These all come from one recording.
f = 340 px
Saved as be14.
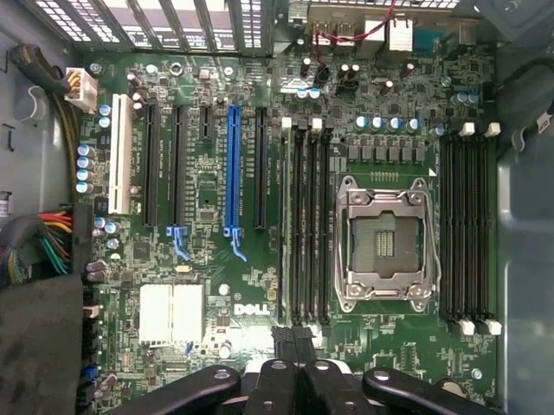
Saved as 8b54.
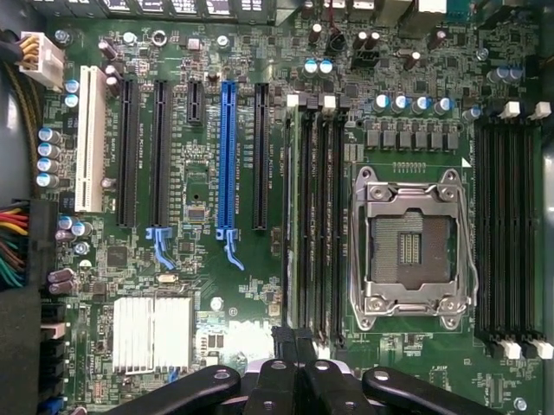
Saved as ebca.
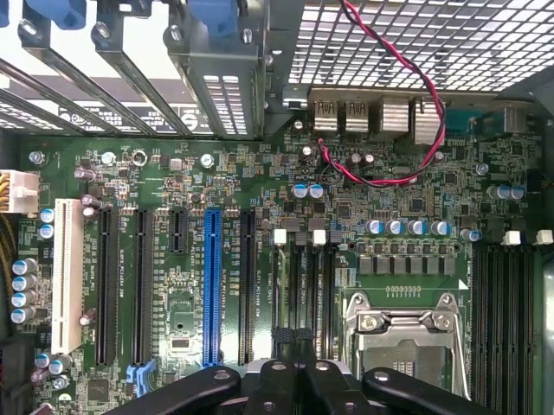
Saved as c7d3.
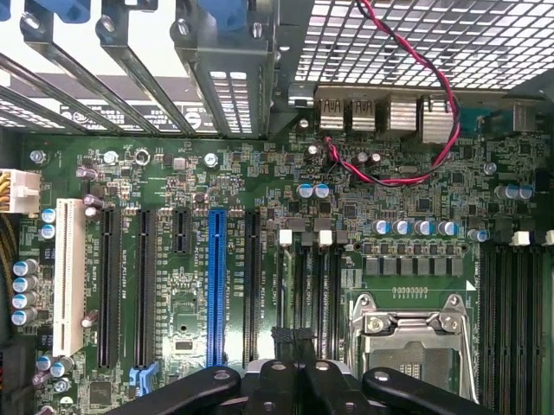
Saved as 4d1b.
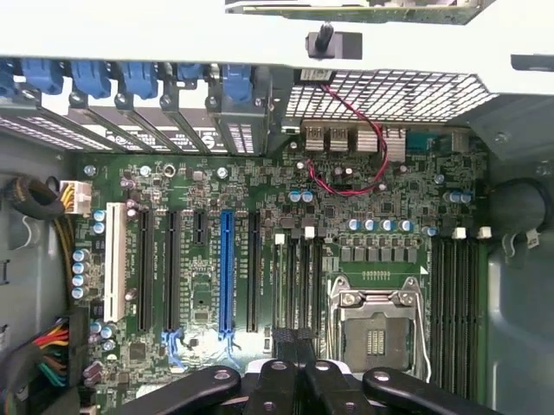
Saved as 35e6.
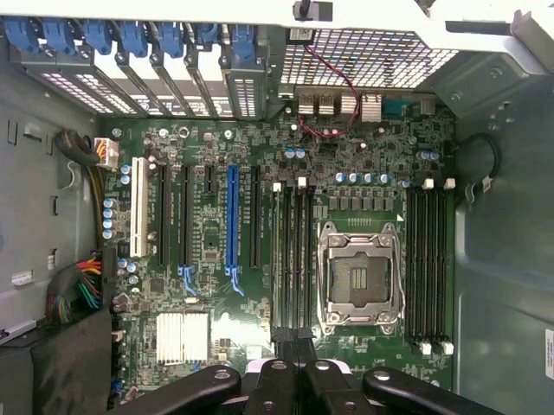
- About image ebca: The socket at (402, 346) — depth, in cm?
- 20.7 cm
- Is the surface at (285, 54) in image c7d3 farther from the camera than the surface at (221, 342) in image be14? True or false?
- false
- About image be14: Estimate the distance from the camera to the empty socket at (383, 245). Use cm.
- 26.1 cm
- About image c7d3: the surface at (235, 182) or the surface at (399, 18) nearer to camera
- the surface at (399, 18)
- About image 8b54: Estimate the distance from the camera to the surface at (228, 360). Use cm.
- 21.1 cm
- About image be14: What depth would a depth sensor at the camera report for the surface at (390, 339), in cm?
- 26.1 cm
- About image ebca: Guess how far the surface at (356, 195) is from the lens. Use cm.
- 21.1 cm
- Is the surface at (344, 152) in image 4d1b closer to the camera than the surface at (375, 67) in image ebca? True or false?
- false
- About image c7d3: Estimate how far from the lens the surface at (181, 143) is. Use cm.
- 20.3 cm
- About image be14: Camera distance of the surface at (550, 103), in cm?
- 22.3 cm
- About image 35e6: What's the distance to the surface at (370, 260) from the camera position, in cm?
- 31.4 cm
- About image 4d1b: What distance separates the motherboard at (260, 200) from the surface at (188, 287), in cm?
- 8.7 cm
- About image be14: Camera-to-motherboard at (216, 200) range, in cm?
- 25.9 cm
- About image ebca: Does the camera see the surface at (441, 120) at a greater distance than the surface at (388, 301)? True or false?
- false
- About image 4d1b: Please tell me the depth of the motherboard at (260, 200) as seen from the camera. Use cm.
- 26.6 cm
